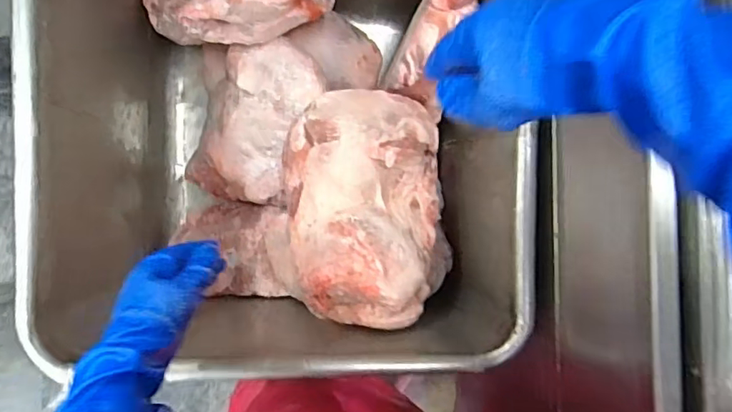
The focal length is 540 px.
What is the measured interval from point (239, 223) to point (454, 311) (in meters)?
0.444

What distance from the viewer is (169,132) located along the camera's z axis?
113.5 centimetres

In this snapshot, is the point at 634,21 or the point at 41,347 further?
the point at 41,347

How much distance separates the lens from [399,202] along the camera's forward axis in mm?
858

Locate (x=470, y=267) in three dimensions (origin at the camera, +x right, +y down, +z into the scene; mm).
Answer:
(175, 104, 903)

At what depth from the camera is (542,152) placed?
676 millimetres

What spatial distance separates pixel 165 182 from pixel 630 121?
101.6 centimetres

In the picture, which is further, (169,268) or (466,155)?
(466,155)

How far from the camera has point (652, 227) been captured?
1.554ft

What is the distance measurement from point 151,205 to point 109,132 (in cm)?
21.2

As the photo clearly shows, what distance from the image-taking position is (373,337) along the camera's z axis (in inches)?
33.62

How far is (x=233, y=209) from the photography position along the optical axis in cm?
111.5

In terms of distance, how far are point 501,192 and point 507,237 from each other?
65 mm

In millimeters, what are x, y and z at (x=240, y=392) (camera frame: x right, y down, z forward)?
(-213, 316, 909)

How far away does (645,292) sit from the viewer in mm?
480

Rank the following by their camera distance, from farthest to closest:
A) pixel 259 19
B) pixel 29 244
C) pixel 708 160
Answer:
pixel 259 19
pixel 29 244
pixel 708 160

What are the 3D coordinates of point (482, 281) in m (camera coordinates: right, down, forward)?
(0.183, 0.119, 0.843)

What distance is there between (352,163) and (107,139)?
427 millimetres

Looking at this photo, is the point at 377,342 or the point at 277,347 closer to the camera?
the point at 377,342

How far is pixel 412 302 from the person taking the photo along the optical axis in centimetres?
80.9

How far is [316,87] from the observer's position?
3.048 ft

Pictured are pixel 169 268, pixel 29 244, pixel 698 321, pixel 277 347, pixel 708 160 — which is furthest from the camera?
pixel 277 347

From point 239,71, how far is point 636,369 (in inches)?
29.88
